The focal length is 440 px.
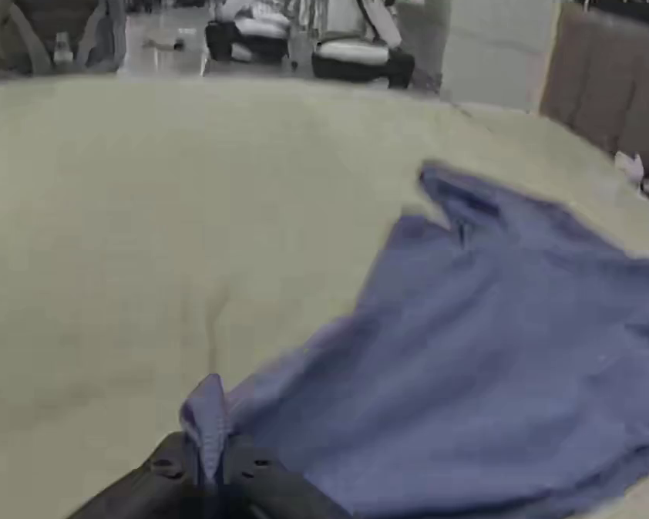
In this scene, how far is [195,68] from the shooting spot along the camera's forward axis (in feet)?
10.158

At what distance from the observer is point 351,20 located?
3.332 m

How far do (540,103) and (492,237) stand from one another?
101.7 cm

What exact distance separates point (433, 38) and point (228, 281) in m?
3.400

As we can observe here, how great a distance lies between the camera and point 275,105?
0.760 m

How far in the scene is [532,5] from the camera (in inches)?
110.17

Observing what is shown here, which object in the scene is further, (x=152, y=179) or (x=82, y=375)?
(x=152, y=179)

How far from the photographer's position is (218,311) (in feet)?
0.979

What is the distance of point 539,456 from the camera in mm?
215

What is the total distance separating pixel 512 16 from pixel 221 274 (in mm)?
3458

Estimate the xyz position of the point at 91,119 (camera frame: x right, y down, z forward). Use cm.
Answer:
(-34.7, -21.8, 58.0)

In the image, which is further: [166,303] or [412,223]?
[412,223]

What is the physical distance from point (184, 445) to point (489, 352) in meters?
0.237

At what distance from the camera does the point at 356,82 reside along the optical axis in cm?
289.8

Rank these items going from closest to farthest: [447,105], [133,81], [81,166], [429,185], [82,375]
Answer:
1. [82,375]
2. [81,166]
3. [429,185]
4. [133,81]
5. [447,105]

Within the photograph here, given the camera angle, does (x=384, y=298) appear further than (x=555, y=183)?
No

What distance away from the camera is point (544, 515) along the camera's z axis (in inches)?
7.58

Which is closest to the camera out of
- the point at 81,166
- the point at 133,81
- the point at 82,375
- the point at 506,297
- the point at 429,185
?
the point at 82,375

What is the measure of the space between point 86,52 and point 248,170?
2.771 ft

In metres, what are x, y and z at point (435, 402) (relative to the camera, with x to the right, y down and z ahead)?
(0.065, 0.079, 0.239)

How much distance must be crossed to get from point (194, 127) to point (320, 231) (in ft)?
1.012

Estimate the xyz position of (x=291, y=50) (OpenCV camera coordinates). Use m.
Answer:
(-0.213, -1.813, 3.561)

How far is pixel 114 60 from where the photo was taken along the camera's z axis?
1090 millimetres
